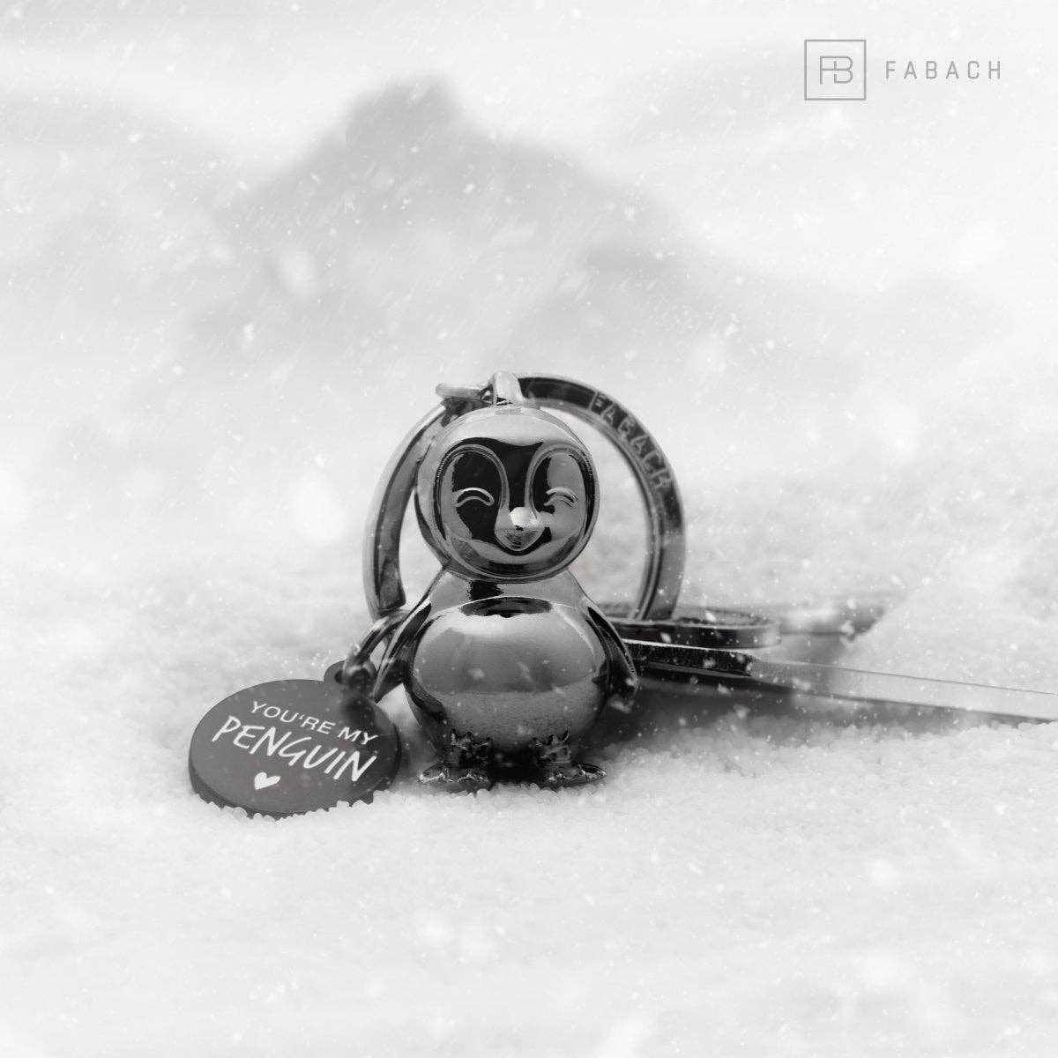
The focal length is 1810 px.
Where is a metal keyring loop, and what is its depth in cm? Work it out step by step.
Location: (545, 397)
Opposite edges: (374, 498), (675, 486)
Size in pixels = √((675 - 374)² + (498 - 486)²) = 301 px
Real size ≈ 3.1 cm
Depth = focal length × real size / size in pixels = 1810 × 3.1 / 301 = 18.6 cm
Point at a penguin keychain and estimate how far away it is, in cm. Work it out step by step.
Location: (472, 618)
Opposite edges: (286, 813), (641, 428)
Size in pixels = √((641 - 286)² + (813 - 428)²) = 524 px
Real size ≈ 5.0 cm
Depth = focal length × real size / size in pixels = 1810 × 5.0 / 524 = 17.3 cm
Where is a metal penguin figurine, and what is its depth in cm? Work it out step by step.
Location: (508, 602)
Opposite edges: (504, 374), (508, 771)
Size in pixels = √((508 - 504)² + (771 - 374)²) = 397 px
Real size ≈ 3.8 cm
Depth = focal length × real size / size in pixels = 1810 × 3.8 / 397 = 17.3 cm
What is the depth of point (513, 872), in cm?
15.5
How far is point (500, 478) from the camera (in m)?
0.169
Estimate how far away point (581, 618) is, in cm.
17.5
